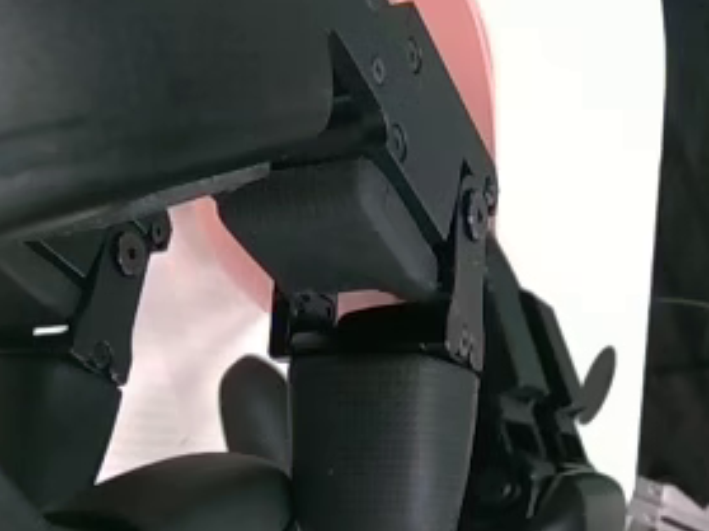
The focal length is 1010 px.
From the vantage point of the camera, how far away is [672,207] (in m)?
0.880

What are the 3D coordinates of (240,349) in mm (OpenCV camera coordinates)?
(-42, 31, 366)

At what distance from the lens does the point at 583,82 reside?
0.541 metres

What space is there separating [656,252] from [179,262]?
664 millimetres

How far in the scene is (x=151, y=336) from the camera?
0.326 metres

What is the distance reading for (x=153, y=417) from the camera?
33.8 cm

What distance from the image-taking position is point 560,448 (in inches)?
10.66

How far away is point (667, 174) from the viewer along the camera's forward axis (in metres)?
0.868

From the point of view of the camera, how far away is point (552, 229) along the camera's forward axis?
0.556 m

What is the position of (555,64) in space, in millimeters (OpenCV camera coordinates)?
(98, -97, 511)

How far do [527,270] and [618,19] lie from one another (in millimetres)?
144

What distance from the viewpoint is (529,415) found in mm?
265

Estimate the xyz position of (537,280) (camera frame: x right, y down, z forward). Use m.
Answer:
(0.101, 0.009, 0.560)

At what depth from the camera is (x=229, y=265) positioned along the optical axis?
1.123ft
